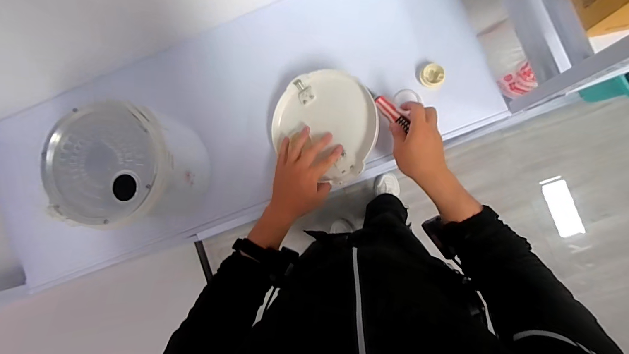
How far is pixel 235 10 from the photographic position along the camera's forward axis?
61.4 cm

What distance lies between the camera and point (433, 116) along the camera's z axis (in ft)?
1.689

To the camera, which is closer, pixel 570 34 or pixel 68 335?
pixel 570 34

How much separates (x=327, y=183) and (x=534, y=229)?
138.2cm

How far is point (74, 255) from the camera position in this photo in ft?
2.605

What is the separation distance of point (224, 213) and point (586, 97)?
61.17 inches

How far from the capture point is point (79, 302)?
81.2 centimetres

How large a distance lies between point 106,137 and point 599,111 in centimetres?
229.8

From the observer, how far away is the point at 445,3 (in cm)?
64.3

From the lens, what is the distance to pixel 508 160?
1.426 m

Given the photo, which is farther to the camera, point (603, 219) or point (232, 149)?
point (603, 219)

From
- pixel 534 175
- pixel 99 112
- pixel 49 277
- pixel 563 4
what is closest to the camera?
pixel 99 112

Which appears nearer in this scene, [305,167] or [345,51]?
[305,167]

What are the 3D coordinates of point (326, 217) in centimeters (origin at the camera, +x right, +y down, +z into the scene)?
(6.5, 21.7, 160.8)

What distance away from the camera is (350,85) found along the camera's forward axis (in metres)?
0.555

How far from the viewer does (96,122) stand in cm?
46.6

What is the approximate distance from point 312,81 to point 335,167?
17.4cm

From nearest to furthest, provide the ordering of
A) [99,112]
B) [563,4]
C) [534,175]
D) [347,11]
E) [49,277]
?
[99,112], [563,4], [347,11], [49,277], [534,175]

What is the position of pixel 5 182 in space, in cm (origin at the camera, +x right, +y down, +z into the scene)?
(-76.4, 1.4, 74.9)

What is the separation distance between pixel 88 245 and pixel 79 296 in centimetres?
13.5

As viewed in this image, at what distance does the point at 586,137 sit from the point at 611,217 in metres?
0.427

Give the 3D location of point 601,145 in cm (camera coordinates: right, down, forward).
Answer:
(145.9, -16.1, 153.8)

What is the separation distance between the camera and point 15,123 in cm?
74.3
